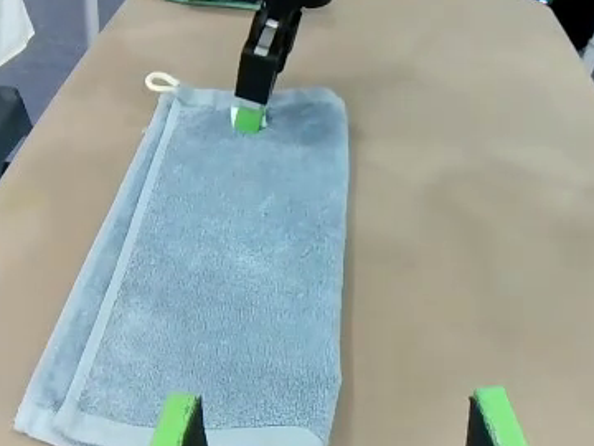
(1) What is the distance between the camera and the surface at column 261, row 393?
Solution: ~343 millimetres.
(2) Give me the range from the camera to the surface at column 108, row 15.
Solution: ~2457 millimetres.
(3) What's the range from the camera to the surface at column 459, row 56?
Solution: ~677 millimetres.
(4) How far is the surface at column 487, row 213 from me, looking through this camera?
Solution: ~484 millimetres.
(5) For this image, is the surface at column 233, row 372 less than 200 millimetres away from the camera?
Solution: No.
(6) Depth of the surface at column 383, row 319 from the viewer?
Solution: ~396 millimetres.
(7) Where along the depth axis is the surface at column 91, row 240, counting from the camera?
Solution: ~419 millimetres.
